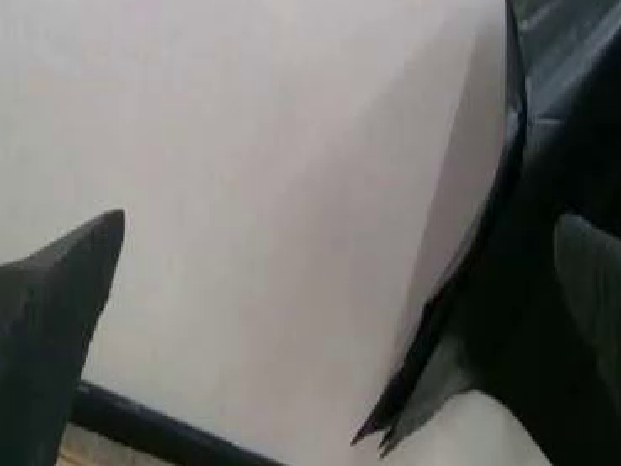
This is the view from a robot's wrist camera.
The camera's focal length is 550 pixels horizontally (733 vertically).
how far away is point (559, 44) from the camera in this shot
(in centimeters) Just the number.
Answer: 34.1
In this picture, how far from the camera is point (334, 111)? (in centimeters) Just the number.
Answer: 46.4
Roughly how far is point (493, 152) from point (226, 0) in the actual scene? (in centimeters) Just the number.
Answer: 24.2
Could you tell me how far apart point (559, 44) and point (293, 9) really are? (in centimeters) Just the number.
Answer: 20.0
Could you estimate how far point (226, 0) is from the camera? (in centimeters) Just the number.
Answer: 44.1
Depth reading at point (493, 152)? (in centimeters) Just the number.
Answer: 46.3
